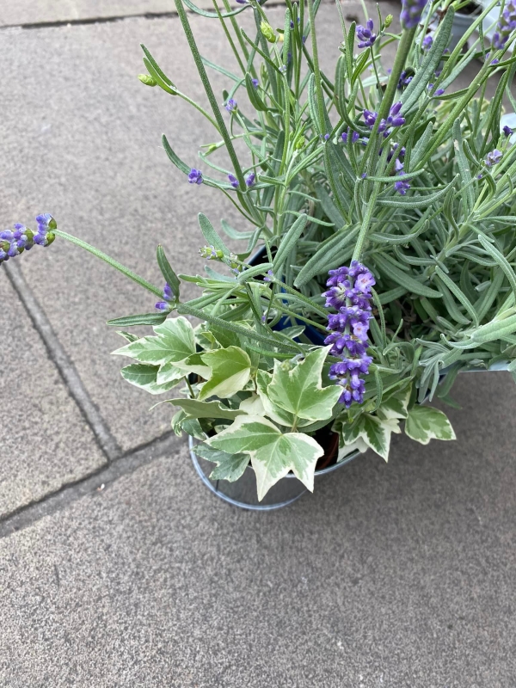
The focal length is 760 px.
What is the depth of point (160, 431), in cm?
59.2
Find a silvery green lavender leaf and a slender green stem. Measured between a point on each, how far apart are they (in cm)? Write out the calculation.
Silvery green lavender leaf: at (428, 64), depth ≈ 35.1 cm
Slender green stem: at (388, 100), depth ≈ 31.8 cm
Offset in the image plane ≈ 3.7 cm
Depth offset = 35.1 − 31.8 = 3.3 cm
Distance = √(offset in the image plane² + depth offset²) = √(3.7² + 3.3²) = 5.0 cm
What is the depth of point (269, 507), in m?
0.559
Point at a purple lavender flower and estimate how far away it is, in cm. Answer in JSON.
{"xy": [350, 328], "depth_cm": 35.1}
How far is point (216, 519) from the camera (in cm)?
55.8
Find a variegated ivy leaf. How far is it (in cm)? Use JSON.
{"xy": [270, 451], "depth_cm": 39.9}
